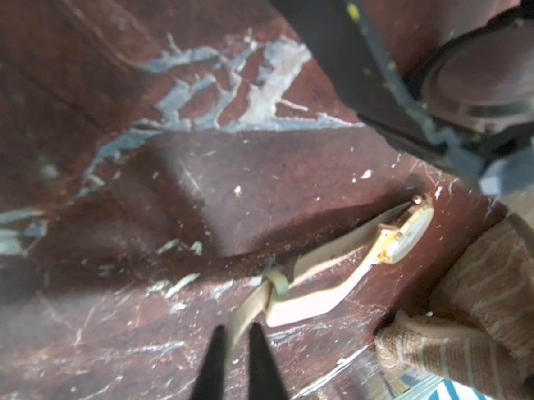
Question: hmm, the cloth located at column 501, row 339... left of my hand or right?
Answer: The answer is right.

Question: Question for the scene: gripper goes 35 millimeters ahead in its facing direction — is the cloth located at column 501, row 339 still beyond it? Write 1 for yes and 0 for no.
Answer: 1

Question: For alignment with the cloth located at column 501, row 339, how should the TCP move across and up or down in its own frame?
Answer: Move the gripper 153 millimeters to the right and 75 millimeters down.

